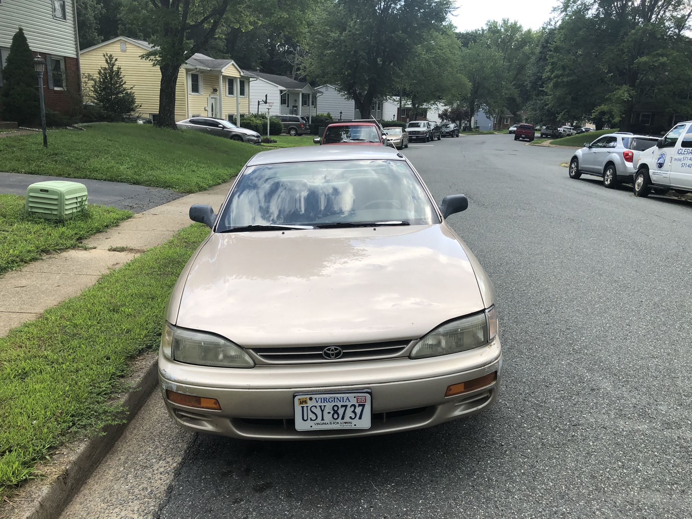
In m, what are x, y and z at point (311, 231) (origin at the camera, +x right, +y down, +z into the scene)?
(-0.23, -0.18, 3.68)

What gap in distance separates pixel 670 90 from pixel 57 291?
4845 cm

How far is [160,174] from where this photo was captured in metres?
13.0

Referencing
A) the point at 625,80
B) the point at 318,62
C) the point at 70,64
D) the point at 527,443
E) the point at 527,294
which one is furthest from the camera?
the point at 625,80

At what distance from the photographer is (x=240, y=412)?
8.52 feet

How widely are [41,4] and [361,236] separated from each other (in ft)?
85.7

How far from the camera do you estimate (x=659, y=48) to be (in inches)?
1655

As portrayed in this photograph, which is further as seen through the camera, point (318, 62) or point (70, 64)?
point (318, 62)

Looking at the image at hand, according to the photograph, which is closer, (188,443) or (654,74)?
(188,443)

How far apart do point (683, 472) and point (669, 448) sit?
0.22 metres

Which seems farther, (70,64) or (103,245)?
(70,64)

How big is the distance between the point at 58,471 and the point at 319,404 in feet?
4.22

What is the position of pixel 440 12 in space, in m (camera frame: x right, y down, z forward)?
(5.92, -15.50, 35.09)

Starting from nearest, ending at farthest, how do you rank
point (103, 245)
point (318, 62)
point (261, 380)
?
point (261, 380) → point (103, 245) → point (318, 62)

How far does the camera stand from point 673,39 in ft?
140

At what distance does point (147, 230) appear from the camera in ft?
26.4

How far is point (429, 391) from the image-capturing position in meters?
2.61

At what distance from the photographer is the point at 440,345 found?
270cm

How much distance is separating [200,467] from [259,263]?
1.13 metres

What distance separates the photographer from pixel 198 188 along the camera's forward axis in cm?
1250

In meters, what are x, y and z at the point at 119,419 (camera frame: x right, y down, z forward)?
(-1.30, 0.92, 3.21)

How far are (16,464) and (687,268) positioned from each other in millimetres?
6970

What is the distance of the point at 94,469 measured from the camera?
293cm
